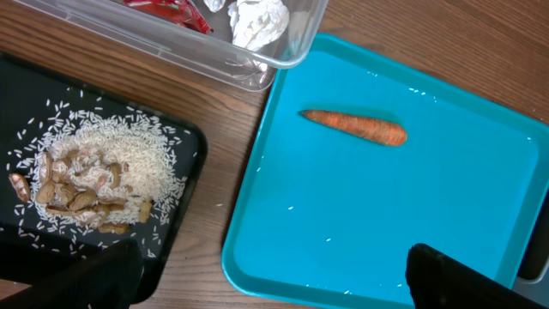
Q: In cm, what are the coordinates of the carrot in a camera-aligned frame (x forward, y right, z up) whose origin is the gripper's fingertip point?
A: [21.5, 11.9, 6.0]
